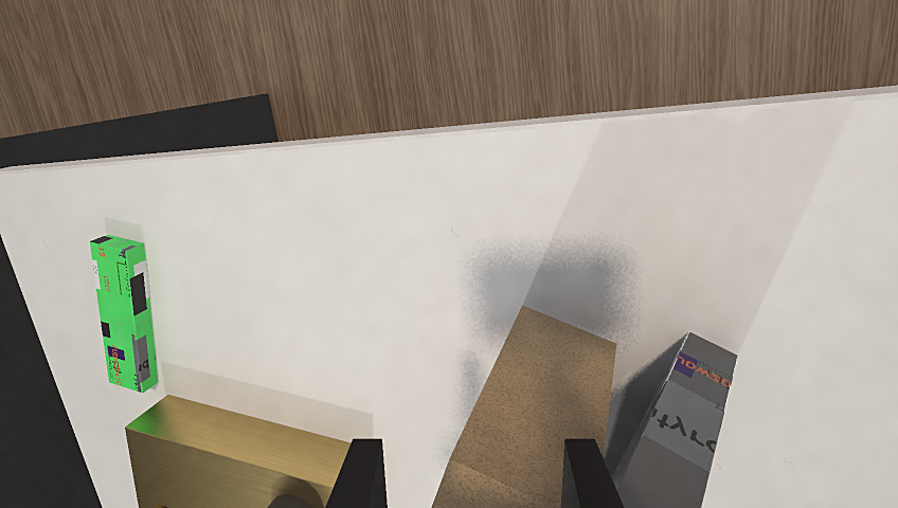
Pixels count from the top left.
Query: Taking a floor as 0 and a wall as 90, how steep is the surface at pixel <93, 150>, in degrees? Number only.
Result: 90
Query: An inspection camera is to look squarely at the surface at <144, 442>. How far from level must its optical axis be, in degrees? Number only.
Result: 90
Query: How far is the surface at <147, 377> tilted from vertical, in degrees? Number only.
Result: 0
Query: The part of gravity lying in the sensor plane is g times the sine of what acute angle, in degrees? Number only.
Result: 27
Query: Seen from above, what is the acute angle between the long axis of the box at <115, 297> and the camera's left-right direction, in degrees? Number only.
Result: 84
